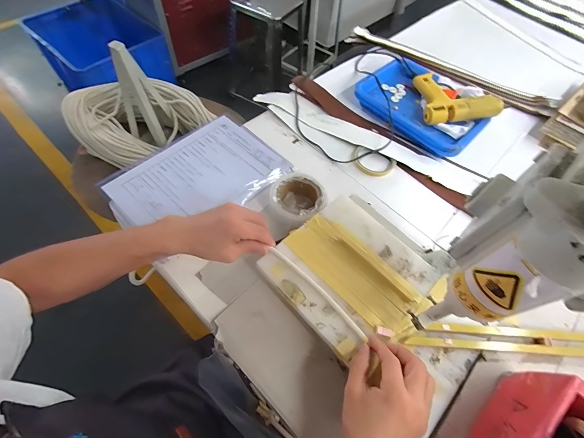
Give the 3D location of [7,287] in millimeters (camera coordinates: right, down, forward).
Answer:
(-318, 77, 329)

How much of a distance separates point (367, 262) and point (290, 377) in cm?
19.6

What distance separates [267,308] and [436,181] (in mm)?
428

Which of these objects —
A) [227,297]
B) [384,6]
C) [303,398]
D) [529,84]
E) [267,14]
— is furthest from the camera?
[384,6]

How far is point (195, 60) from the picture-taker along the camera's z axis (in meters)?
1.638

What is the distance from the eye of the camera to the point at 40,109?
1.640m

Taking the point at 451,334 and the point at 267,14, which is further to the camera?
the point at 267,14

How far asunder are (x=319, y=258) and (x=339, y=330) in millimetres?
106

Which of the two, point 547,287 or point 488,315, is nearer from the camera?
point 547,287

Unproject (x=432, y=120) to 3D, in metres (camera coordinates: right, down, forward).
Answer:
(0.315, -0.220, 0.660)

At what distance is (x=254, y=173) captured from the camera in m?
0.581

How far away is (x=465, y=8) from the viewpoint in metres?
1.005

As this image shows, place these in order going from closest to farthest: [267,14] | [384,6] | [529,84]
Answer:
[529,84] < [267,14] < [384,6]

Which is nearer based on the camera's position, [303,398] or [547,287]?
[547,287]

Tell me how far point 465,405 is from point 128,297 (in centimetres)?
58.7

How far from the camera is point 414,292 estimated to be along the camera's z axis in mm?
428

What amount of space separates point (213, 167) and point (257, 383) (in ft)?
1.286

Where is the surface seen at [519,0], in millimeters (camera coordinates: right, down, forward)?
(816, -785, 1054)

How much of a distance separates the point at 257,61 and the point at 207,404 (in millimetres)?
1751

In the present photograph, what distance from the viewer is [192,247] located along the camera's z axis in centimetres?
39.0

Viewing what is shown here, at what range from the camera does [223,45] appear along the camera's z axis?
166.2 cm

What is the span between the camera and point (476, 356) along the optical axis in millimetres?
391

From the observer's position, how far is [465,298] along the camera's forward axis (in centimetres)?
26.8
